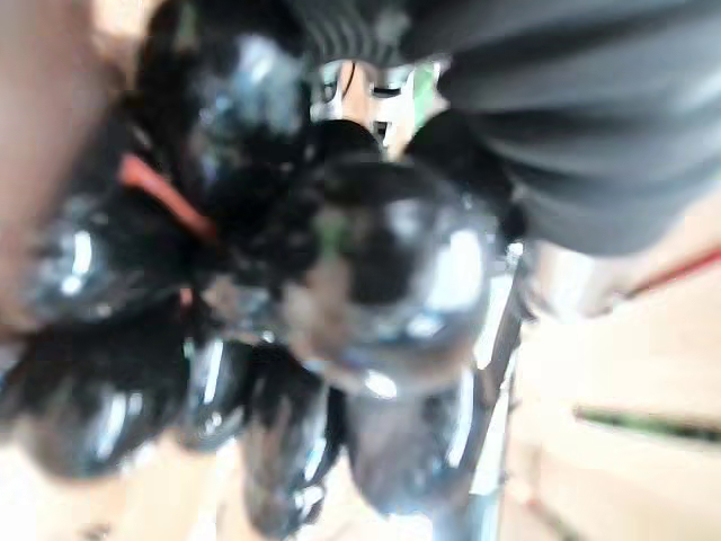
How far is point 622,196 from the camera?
6.9 centimetres

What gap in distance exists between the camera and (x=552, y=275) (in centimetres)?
11.3

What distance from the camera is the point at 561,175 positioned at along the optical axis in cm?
6.5

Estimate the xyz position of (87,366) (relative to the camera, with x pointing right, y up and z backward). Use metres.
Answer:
(-0.043, -0.012, -0.055)

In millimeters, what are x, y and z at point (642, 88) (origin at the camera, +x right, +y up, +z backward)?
(37, 27, -47)

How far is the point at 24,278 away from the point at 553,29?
76 millimetres

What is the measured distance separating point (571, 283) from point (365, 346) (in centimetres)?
9.4

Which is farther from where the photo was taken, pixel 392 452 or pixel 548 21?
pixel 392 452

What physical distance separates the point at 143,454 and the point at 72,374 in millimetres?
19

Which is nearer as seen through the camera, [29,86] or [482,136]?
[29,86]

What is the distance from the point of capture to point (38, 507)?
133 mm

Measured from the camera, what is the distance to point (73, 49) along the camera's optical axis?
4.2 cm

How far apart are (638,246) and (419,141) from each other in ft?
0.209

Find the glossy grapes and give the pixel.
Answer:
(371, 282)

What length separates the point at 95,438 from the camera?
0.176 feet

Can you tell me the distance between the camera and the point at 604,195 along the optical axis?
69mm

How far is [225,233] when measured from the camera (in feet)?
0.190

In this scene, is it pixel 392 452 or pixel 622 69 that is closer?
pixel 622 69
